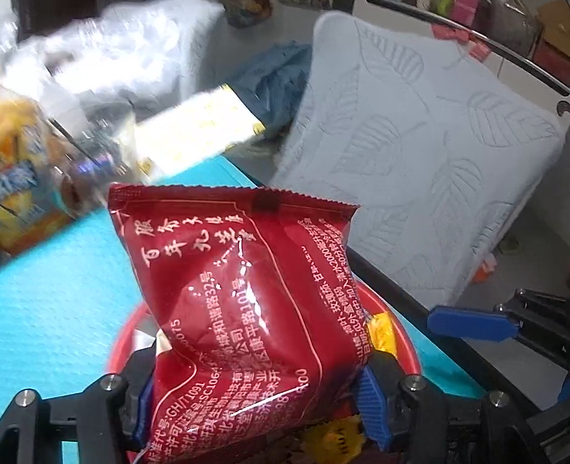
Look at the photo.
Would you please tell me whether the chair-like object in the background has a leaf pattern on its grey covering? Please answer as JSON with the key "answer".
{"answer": "yes"}

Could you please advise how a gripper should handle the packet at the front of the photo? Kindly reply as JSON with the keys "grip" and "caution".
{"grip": "Hold it gently from both sides with light, even pressure.", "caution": "Avoid squeezing hard, as the sealed packet could burst or its contents could be crushed."}

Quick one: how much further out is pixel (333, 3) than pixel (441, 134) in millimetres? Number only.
1578

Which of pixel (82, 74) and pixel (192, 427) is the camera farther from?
pixel (82, 74)

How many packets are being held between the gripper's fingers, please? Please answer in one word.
One

